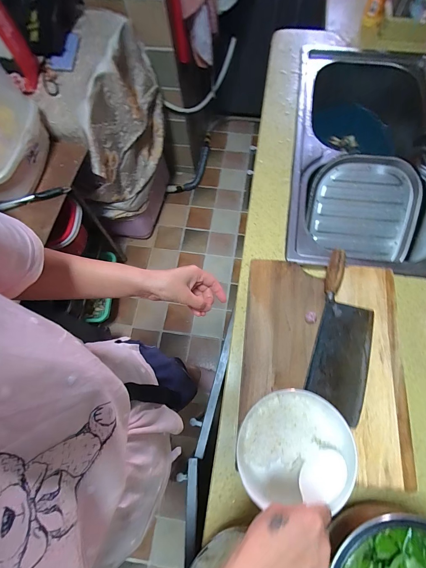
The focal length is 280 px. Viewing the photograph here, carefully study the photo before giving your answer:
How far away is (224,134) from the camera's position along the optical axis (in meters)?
1.917

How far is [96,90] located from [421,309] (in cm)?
121.4

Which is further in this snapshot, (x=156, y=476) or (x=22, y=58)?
(x=22, y=58)

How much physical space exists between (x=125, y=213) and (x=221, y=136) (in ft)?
3.285

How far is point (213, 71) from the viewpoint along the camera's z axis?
1313mm

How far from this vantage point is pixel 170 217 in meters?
1.710

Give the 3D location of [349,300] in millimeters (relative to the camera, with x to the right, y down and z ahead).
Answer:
(277, 35, 539)

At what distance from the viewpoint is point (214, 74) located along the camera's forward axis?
1327 millimetres

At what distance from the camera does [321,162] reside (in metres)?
0.728

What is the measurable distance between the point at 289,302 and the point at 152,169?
3.558 feet

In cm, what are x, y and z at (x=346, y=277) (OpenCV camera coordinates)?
(28.0, -1.2, 56.3)

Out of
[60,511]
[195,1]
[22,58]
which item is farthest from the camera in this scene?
[195,1]

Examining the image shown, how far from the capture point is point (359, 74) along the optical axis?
859mm

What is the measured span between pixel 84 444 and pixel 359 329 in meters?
0.480

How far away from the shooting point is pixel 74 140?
1008mm

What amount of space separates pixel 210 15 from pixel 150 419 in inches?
54.06

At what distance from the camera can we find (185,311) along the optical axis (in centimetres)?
142.2

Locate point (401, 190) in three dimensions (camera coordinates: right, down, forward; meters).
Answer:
(0.505, -0.247, 0.724)

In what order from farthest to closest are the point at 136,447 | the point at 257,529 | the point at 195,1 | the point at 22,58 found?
the point at 195,1, the point at 22,58, the point at 136,447, the point at 257,529

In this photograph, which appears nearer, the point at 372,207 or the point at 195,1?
the point at 372,207

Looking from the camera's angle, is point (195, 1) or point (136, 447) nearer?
point (136, 447)

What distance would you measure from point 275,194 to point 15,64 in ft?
3.045

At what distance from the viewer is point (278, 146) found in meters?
0.748
